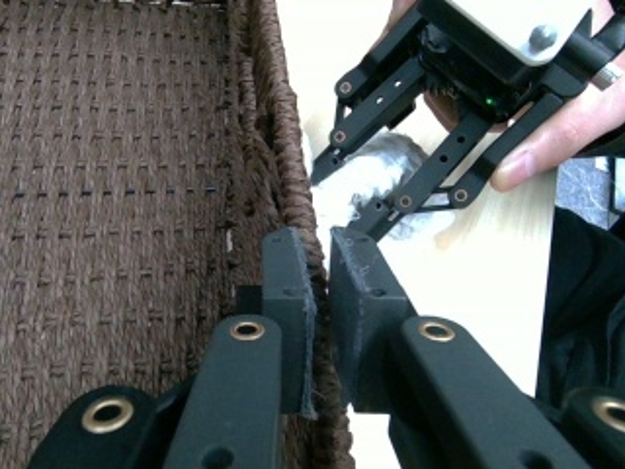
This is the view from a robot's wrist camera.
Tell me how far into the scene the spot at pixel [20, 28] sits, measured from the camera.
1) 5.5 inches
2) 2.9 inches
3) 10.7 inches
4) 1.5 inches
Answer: 3) 10.7 inches
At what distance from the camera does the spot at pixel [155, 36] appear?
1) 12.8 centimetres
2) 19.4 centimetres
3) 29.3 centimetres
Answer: 3) 29.3 centimetres
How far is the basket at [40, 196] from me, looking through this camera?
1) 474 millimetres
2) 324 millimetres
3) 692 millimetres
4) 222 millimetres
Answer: 4) 222 millimetres
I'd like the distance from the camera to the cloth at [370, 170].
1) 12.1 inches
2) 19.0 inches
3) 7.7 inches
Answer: 3) 7.7 inches
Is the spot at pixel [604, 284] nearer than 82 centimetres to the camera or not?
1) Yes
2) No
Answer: 1) Yes
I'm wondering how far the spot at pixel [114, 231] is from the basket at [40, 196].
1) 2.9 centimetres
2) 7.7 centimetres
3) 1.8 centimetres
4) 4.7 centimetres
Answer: 4) 4.7 centimetres
